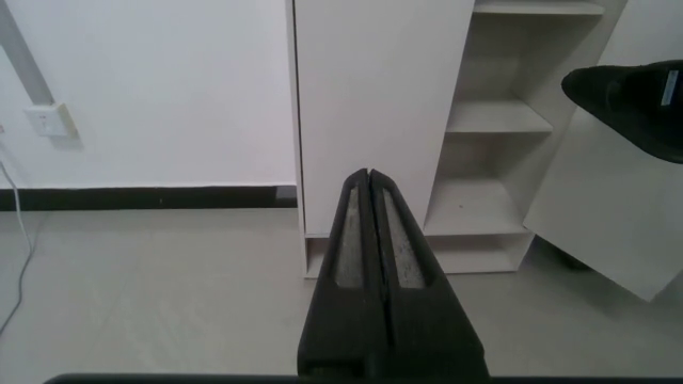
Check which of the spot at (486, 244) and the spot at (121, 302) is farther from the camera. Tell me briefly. The spot at (486, 244) is the farther one.
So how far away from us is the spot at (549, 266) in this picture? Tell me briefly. The camera is 0.703 meters from the spot at (549, 266).
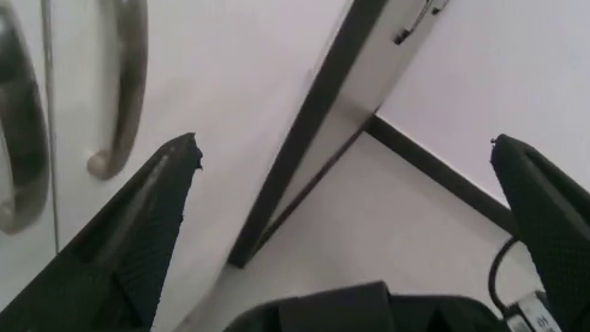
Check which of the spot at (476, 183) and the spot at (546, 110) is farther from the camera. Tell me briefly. The spot at (476, 183) is the farther one.
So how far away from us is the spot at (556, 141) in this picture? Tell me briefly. The camera is 0.889 meters from the spot at (556, 141).
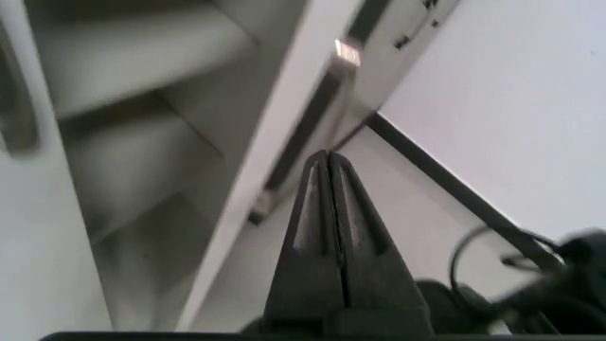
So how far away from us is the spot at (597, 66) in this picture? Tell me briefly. The camera is 0.691 meters from the spot at (597, 66).
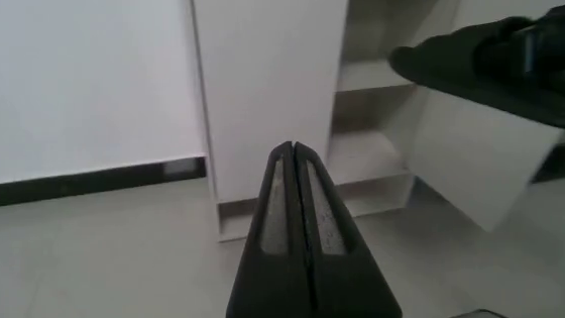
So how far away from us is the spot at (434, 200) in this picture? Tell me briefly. The camera is 0.783 meters from the spot at (434, 200).
